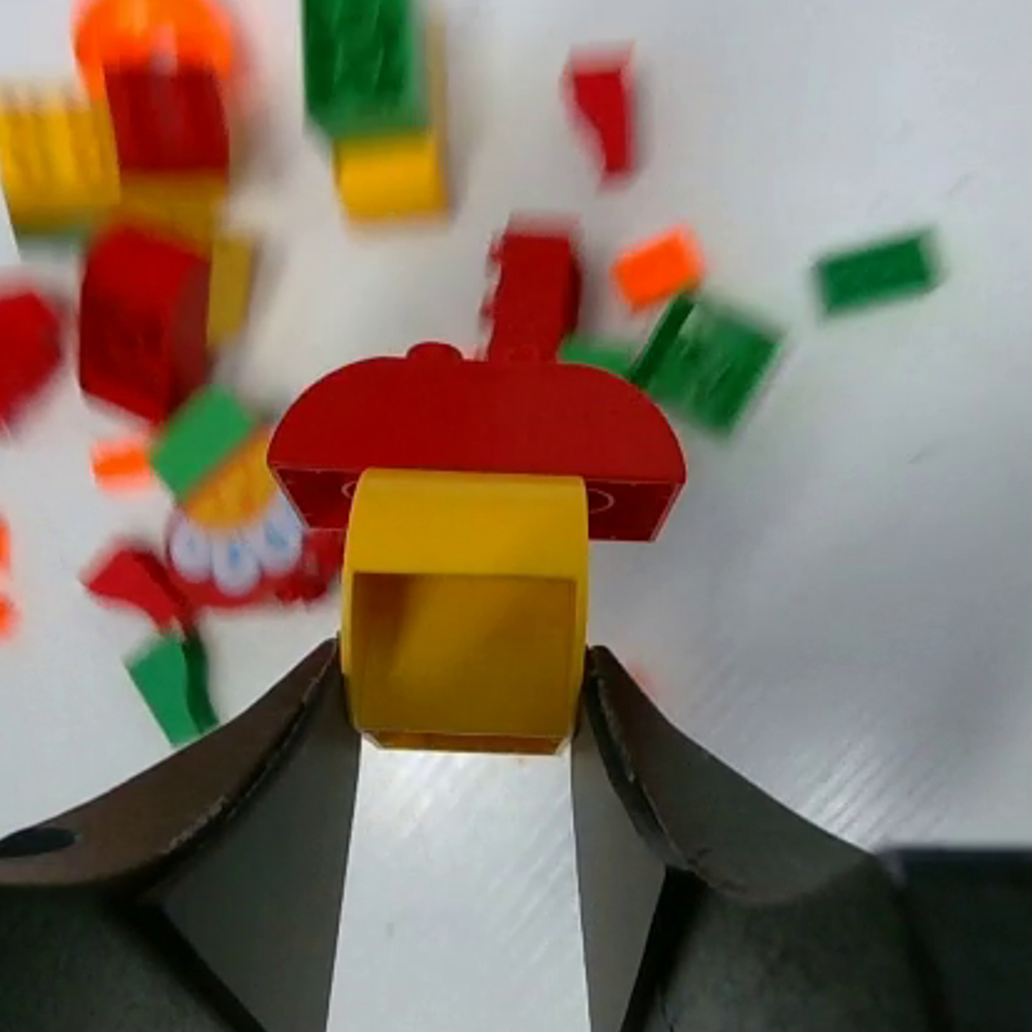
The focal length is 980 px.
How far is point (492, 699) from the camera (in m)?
0.135
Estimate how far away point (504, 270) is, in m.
0.268
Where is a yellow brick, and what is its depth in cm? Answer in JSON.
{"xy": [51, 133], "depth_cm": 28.3}
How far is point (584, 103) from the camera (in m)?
0.283
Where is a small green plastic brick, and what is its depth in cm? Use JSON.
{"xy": [888, 270], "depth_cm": 27.1}
